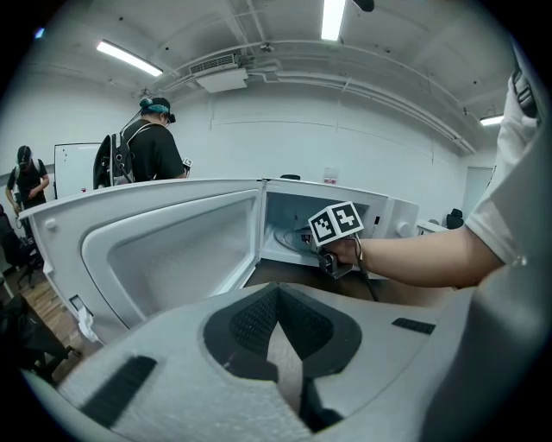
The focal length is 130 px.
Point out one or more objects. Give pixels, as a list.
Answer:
- wall [41,138]

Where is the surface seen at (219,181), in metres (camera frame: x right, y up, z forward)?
(-0.075, 0.049, 0.161)

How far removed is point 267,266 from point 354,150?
8.876ft

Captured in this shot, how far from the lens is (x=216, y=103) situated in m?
2.173

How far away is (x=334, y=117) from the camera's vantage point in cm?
198.6

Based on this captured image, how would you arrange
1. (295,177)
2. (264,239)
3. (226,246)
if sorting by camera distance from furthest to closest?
(295,177), (264,239), (226,246)

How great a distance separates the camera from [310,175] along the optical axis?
2351 millimetres

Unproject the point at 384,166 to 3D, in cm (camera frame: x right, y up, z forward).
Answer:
(214.8, 105.4, 205.6)

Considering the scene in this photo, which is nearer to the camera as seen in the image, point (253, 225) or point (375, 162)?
point (253, 225)

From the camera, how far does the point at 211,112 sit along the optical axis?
224.4cm

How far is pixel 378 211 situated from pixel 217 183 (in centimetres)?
37.0

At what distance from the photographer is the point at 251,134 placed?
90.40 inches

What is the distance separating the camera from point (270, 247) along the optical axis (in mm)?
413

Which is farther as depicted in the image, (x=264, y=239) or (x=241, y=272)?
(x=264, y=239)

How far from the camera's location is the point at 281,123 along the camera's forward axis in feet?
7.107

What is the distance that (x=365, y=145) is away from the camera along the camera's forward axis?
6.645 feet

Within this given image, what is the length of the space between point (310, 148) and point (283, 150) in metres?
0.519

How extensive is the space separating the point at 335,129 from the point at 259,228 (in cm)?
267.5
